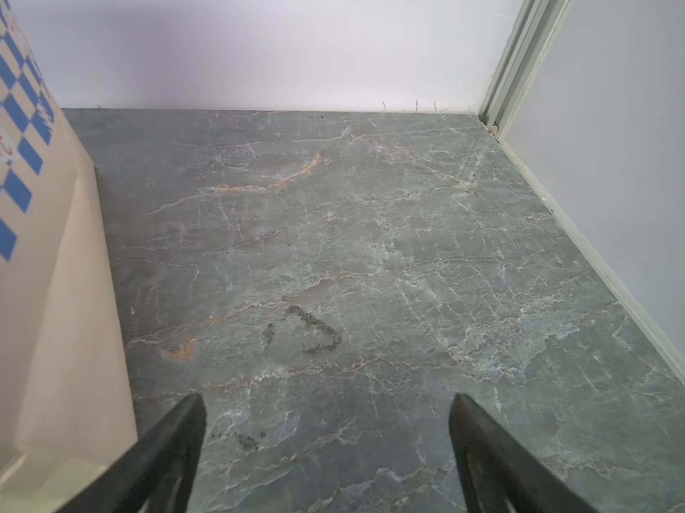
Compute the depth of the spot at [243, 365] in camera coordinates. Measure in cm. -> about 17.3 centimetres
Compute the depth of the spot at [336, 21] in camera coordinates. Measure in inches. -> about 13.5 inches
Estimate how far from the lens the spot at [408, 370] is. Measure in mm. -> about 181 millimetres
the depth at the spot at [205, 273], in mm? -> about 210 millimetres
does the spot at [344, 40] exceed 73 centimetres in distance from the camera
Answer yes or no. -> no
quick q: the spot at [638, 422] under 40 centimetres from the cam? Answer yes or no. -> yes
